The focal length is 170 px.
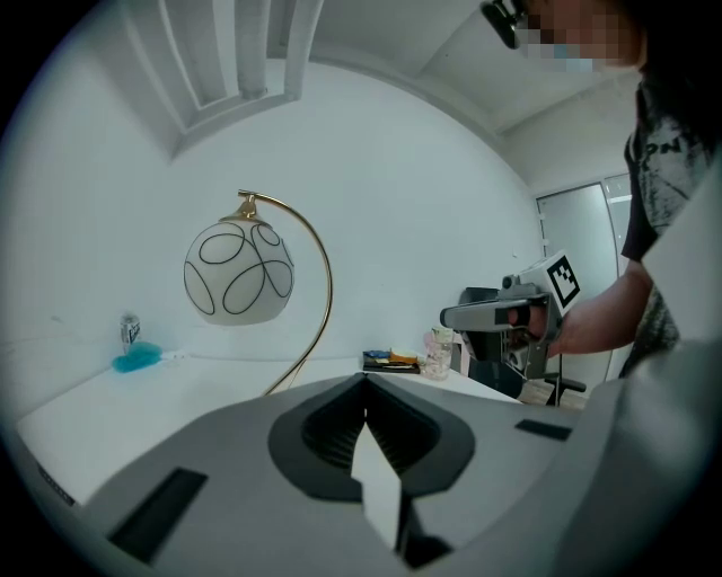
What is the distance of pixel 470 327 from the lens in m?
0.184

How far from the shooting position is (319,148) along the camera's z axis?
58.3cm

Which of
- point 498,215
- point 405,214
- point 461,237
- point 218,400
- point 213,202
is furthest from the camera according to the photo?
point 498,215

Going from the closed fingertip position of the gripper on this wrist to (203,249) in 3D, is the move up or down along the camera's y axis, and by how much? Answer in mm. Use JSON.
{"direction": "up", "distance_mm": 89}

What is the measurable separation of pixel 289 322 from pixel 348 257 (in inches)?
12.83

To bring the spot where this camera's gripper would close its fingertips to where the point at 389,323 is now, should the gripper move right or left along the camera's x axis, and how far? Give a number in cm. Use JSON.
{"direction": "right", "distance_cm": 11.5}

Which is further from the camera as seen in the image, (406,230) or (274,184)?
(406,230)

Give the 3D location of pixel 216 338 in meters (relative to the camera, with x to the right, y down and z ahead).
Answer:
(-0.517, 0.175, 0.488)

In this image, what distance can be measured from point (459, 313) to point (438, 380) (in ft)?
1.323

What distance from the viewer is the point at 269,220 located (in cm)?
54.1

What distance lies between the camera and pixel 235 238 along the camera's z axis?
13.0 cm

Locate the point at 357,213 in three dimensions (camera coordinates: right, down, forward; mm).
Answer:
(-17, -306, 648)

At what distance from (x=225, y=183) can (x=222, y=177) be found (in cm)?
2.9

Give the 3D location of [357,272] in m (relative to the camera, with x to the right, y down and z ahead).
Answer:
(-0.016, -0.069, 0.658)

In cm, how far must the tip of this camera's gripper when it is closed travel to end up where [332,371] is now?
49.6

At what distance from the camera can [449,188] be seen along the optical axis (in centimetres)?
82.0

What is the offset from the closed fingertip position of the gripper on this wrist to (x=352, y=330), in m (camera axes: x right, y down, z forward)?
(-0.042, 0.109, 0.552)

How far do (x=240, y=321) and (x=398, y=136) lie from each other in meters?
1.051

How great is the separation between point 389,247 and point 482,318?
22.38 inches

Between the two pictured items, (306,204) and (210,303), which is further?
(306,204)

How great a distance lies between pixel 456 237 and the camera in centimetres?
83.8

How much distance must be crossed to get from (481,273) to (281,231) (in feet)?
3.579

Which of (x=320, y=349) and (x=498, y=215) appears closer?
(x=320, y=349)

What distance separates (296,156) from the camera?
55.5 cm

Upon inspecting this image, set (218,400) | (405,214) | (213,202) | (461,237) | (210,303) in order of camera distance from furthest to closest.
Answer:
(461,237) > (405,214) > (213,202) > (218,400) > (210,303)

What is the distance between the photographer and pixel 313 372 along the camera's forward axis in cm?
52.3

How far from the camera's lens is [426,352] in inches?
20.30
